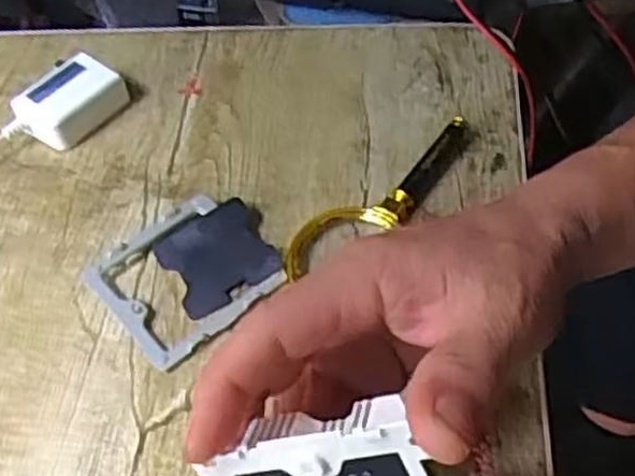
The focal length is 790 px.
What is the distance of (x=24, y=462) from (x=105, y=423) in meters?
0.040

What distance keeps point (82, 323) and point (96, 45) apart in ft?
0.812

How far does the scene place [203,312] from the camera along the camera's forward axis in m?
0.433

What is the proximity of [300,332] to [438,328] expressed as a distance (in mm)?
48

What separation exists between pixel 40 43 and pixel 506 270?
0.461 m

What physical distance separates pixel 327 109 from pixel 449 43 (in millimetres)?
107

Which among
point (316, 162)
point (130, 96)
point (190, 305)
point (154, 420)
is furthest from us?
point (130, 96)

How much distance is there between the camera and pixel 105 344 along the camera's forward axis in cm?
42.7

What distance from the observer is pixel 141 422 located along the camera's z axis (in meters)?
0.397

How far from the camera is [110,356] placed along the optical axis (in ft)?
1.385

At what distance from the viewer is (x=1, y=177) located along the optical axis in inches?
20.40

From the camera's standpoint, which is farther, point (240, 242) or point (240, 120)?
point (240, 120)

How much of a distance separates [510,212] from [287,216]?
18.1 centimetres

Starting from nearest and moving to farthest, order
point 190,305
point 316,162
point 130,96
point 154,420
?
point 154,420
point 190,305
point 316,162
point 130,96

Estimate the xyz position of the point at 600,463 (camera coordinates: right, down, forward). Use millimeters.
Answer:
(260, 207, 729)

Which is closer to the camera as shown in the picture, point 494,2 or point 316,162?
point 316,162

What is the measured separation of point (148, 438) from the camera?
390 millimetres

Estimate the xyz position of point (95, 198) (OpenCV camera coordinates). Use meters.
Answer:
(-0.138, -0.025, 0.497)

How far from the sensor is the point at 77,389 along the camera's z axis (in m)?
0.413

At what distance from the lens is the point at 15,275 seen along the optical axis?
18.21 inches

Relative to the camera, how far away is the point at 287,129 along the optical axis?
1.684ft

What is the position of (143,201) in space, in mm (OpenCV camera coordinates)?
(-106, -23, 488)

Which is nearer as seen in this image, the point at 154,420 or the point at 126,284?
the point at 154,420
